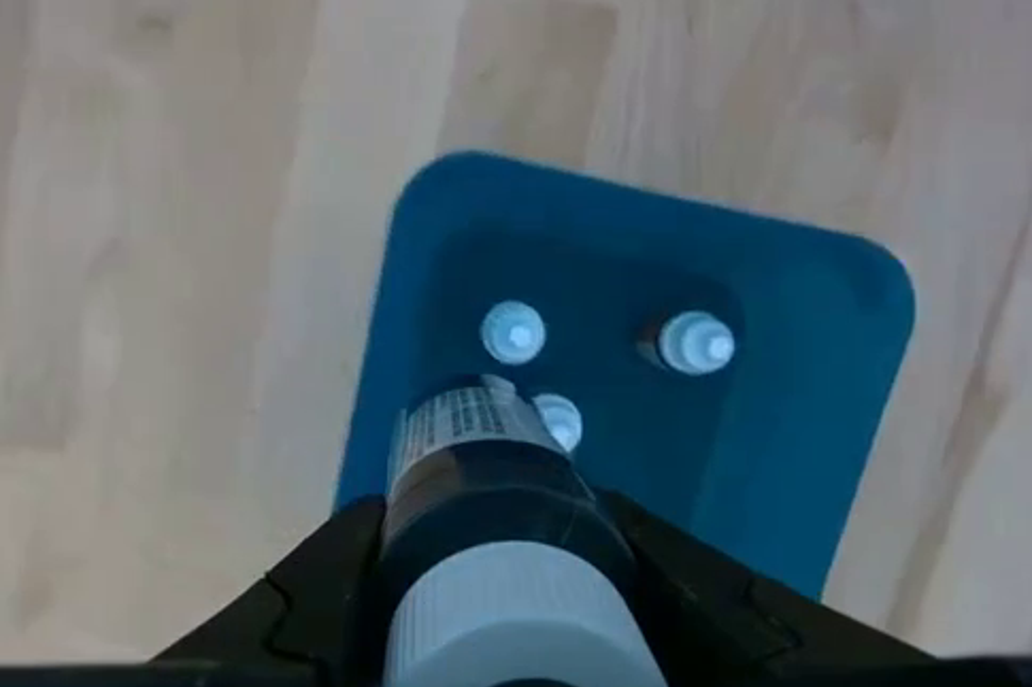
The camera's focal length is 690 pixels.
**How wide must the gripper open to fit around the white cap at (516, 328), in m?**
About 0.020 meters across.

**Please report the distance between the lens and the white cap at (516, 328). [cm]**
Roughly 22.2 centimeters from the viewpoint.

